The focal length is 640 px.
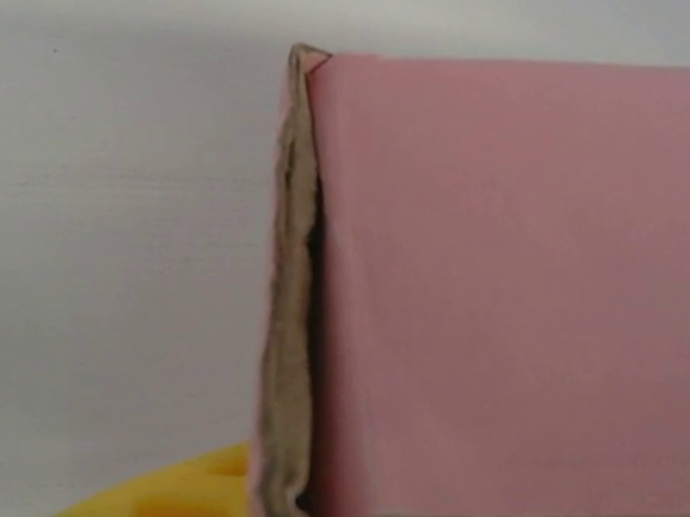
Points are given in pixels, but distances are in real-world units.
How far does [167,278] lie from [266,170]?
6.0 cm

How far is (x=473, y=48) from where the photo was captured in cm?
32.6

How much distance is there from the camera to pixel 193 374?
20.6cm

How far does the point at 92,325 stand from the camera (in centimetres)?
19.8

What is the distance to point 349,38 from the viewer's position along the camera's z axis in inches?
11.52

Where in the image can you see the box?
(570, 296)

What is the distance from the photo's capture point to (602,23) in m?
0.382

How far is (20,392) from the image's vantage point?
0.183 meters

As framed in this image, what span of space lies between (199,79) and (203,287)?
0.290 ft

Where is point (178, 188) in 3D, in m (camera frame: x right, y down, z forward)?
(-0.061, -0.026, 0.229)

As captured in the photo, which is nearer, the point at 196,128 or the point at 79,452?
the point at 79,452

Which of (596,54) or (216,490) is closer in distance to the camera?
(216,490)

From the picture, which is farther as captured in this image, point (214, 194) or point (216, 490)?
point (214, 194)

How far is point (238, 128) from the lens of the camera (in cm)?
24.9

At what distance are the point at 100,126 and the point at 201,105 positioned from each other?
0.041 meters

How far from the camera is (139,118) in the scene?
0.233 metres

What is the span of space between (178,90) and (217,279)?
0.260 feet

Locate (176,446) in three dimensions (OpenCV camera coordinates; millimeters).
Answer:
(-52, 58, 196)
